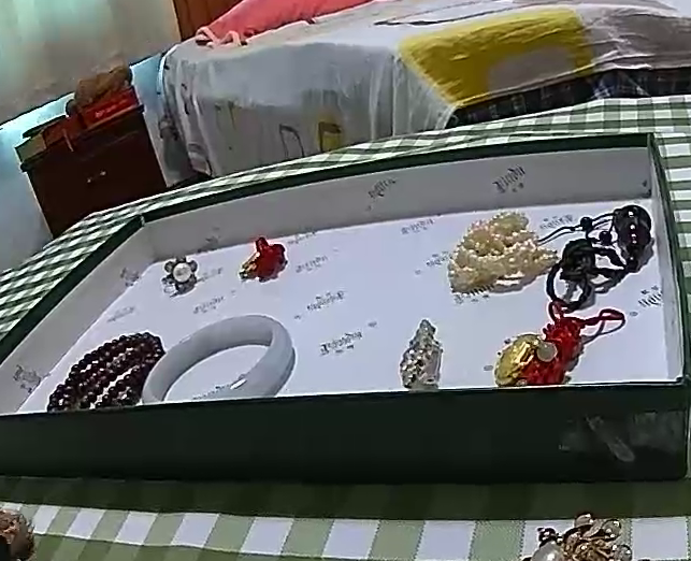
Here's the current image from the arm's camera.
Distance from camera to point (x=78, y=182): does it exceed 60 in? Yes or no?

yes

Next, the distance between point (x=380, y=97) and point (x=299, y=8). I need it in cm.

It comes to 162.8 cm.

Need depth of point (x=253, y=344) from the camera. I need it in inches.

It's 11.8 in away.

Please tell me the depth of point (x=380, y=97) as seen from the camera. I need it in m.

0.689 m from the camera.

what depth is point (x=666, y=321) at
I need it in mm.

Point (x=666, y=321) sits about 215 mm away.

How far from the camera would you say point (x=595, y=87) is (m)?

Looks like 0.700 m.

